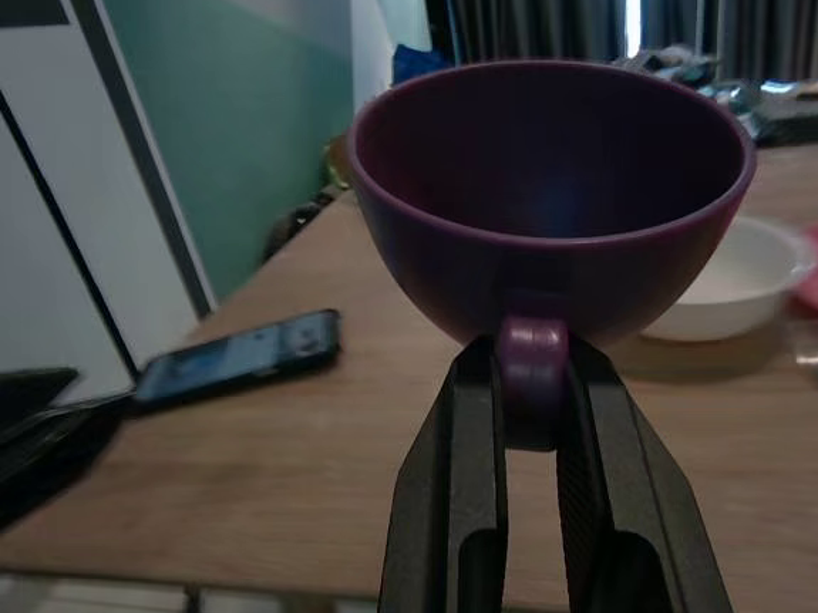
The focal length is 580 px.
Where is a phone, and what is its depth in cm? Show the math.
Position in the image: (302, 343)
Edge pixels: (136, 389), (338, 333)
Apparent size = √((338 − 136)² + (389 − 333)²) = 210 px
Actual size ≈ 15.3 cm
Distance = focal length × actual size / apparent size = 580 × 15.3 / 210 = 42.3 cm
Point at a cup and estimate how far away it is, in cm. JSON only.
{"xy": [545, 198], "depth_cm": 17.7}
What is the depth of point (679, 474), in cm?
7.3
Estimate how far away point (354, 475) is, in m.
0.320
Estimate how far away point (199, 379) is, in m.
0.423
